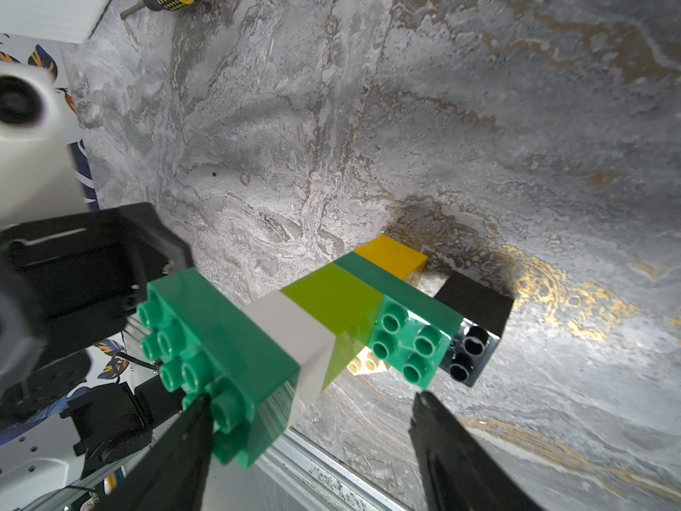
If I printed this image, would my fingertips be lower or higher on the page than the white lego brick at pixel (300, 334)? lower
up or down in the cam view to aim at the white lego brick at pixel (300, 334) up
